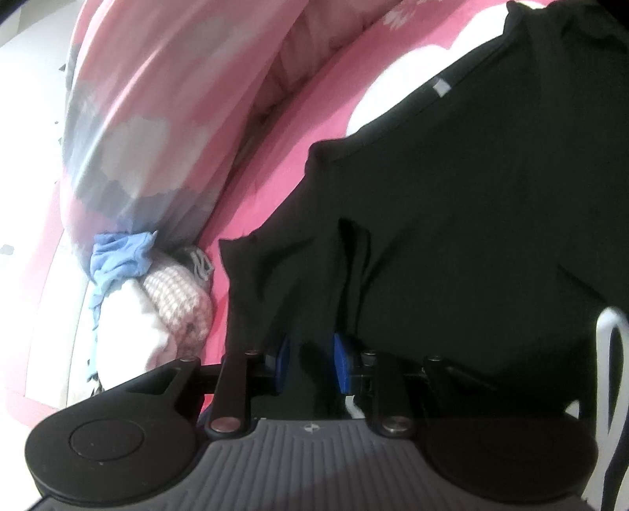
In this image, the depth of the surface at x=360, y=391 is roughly 8.8 cm.
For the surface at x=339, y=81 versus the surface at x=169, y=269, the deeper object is the surface at x=169, y=269.
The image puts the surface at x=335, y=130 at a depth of 22.0 cm.
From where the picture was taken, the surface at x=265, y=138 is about 34.5 cm away.
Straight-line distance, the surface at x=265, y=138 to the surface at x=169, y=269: 20.8 cm.
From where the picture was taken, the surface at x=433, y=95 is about 14.3 cm away.
